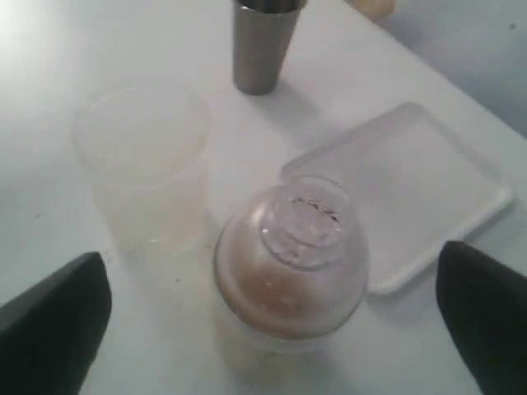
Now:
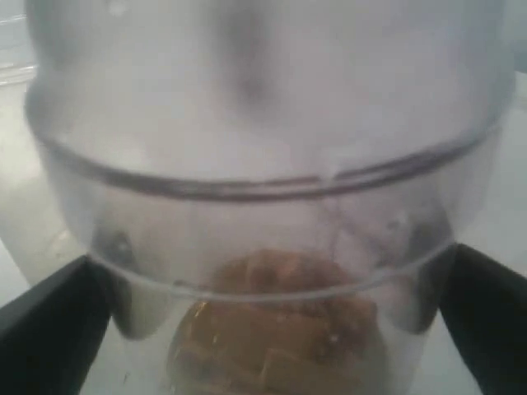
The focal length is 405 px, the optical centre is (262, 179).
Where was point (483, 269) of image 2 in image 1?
on the gripper
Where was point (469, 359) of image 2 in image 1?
on the gripper
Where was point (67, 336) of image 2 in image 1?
on the gripper
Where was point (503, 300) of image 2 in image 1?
on the gripper
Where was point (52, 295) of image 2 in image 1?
on the gripper
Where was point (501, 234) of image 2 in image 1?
[400, 251]
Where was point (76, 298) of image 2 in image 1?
on the gripper
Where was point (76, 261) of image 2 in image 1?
on the gripper
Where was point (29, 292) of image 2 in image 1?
on the gripper
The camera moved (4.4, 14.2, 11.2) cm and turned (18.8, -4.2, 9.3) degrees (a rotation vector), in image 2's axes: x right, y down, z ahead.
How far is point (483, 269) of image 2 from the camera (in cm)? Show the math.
Match in image 1: it moves with the camera, so can't triangulate
Depth by eye ≈ 9.8 cm
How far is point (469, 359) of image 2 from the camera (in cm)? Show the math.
Match in image 1: it moves with the camera, so can't triangulate
Depth by eye ≈ 10.5 cm
